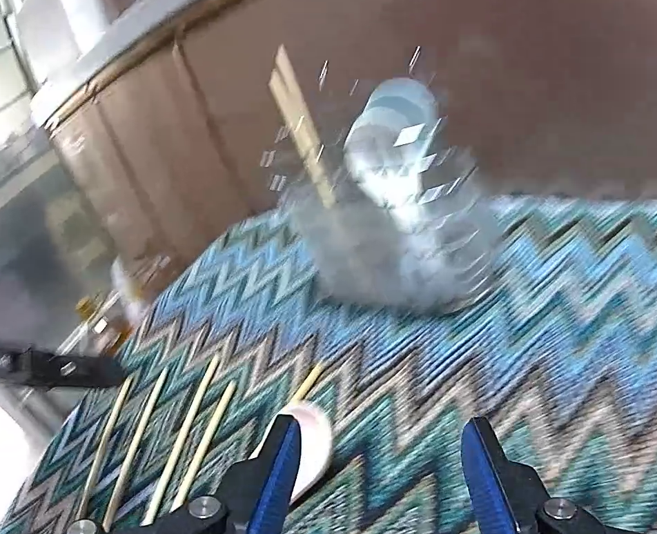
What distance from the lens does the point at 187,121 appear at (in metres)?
0.541

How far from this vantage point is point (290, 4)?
1.191 feet

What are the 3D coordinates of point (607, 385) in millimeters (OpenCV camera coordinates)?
(157, 64, 196)

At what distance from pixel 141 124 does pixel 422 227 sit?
0.528m

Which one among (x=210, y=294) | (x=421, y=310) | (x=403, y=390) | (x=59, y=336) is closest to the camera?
(x=403, y=390)

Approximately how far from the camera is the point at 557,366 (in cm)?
22.1

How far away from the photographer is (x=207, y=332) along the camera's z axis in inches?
15.05

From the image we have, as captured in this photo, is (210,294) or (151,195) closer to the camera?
(210,294)

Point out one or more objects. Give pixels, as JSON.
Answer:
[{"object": "white spoon", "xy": [312, 452]}]

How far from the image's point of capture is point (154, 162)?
638 mm

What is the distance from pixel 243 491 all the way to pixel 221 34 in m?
0.479

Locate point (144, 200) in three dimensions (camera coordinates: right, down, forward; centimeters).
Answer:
(-34.0, -12.8, 72.8)

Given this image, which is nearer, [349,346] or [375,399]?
[375,399]

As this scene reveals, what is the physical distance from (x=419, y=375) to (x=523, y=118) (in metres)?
0.239

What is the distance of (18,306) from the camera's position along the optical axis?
92.8 centimetres

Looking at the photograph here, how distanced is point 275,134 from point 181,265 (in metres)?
0.418

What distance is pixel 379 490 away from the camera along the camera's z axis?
20.2 cm

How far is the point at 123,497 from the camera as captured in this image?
253mm
